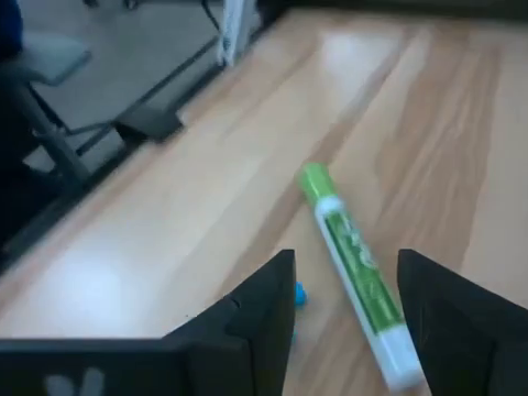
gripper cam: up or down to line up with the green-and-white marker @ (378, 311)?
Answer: Down.
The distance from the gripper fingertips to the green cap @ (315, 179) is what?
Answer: 0.094 metres.
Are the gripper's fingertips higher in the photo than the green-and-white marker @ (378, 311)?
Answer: Yes.
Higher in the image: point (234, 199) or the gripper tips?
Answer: Point (234, 199).
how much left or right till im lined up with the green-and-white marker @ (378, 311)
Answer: Right: 0.016 metres.
